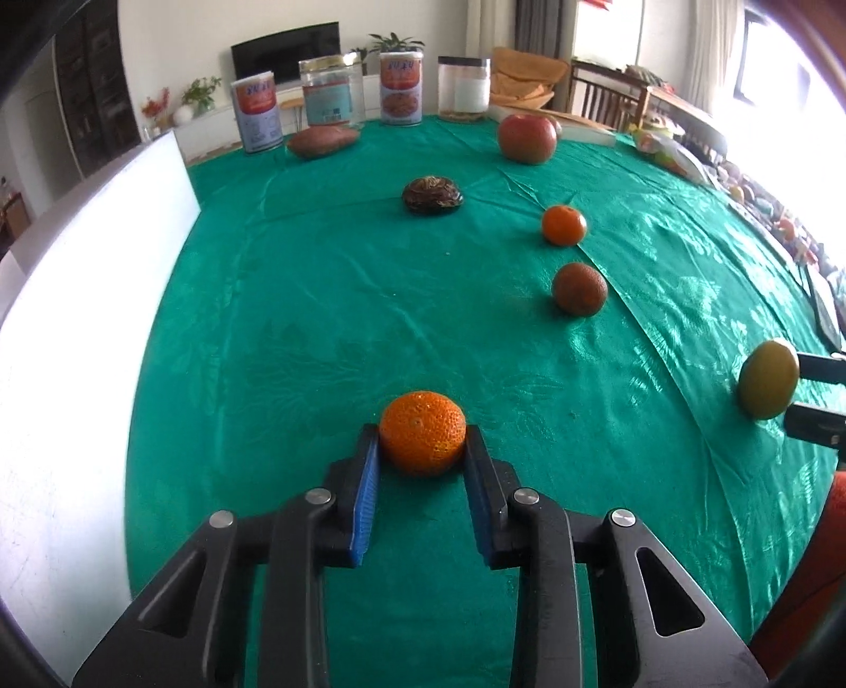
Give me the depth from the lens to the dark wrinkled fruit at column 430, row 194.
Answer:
220 mm
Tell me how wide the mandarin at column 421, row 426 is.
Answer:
30 mm
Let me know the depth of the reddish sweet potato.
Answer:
303 mm
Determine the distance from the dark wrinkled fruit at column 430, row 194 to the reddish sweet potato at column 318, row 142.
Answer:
192 mm
